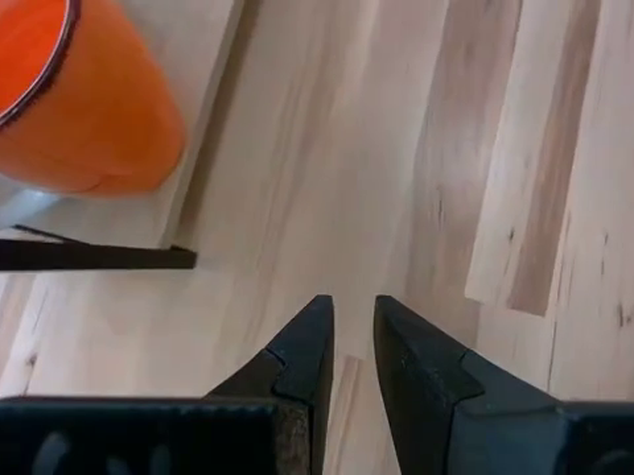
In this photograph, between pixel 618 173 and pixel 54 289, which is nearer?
pixel 618 173

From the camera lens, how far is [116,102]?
162 mm

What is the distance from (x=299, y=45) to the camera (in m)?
0.28

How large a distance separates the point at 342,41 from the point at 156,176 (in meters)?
0.15

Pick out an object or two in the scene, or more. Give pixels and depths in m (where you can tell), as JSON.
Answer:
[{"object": "orange mug", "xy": [15, 93]}, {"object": "raised wooden strip", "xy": [193, 145], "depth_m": 0.235}]

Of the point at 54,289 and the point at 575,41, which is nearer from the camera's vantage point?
the point at 575,41

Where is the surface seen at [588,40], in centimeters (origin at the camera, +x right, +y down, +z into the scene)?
(16.1, -11.7, 25.2)

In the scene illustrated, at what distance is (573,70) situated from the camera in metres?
0.25

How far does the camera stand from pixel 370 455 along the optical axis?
0.751 ft

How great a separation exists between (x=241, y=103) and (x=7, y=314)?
205 millimetres

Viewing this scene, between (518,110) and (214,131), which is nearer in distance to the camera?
(518,110)

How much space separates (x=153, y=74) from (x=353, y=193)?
12.4cm

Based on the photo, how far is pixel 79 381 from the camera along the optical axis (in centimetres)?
26.1

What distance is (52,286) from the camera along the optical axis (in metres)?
0.28

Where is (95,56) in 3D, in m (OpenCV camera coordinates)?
(-0.074, -0.061, 0.143)

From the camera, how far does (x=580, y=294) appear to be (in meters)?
0.23

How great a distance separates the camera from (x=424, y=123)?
25.8 cm

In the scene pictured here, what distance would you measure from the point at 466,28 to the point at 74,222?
25.7 cm
